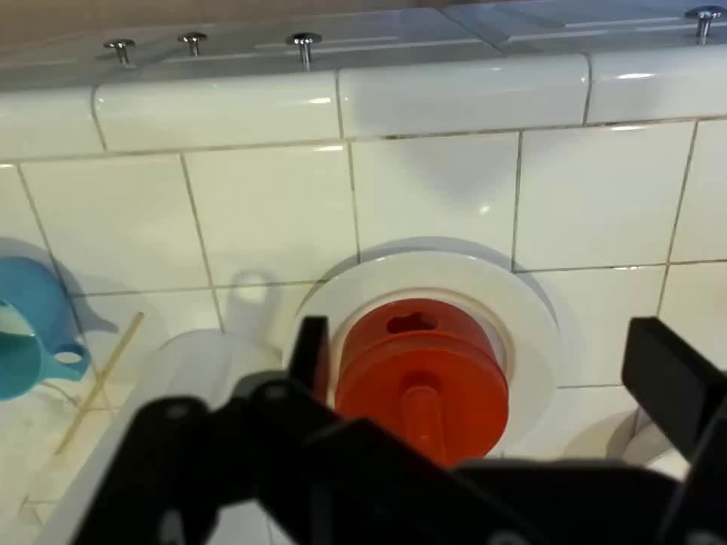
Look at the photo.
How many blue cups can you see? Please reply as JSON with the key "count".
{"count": 1}
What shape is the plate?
Round
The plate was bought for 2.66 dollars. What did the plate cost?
The plate cost 2.66 dollars.
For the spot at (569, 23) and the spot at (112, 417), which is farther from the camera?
spot at (112, 417)
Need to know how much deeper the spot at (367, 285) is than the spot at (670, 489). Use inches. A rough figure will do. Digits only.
12
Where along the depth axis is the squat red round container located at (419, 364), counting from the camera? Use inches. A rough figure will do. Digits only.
14
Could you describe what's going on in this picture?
A black gripper reaches over a white tiled surface, where a red object rests on a round white plate. A blue cup and a thin wooden stick lie off to the left. Along the top, shiny metal knobs stick out near a raised tiled edge.
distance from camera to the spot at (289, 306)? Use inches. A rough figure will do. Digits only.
17
